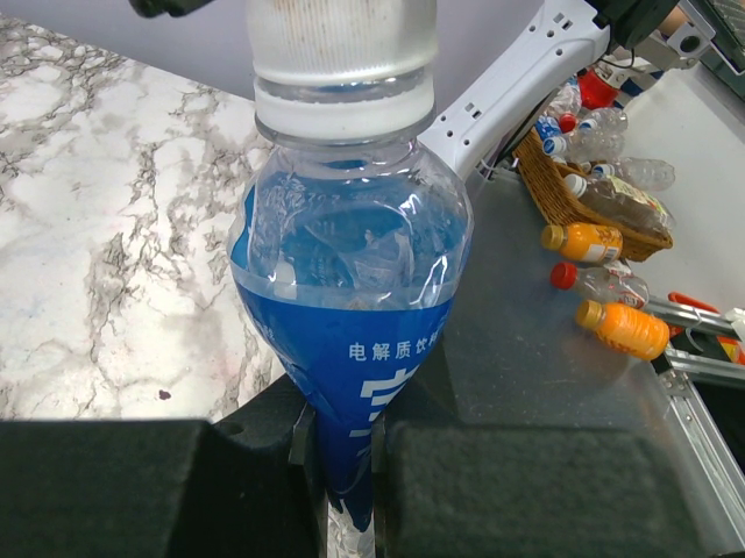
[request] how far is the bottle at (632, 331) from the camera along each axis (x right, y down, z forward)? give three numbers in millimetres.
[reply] (358, 66, 633)
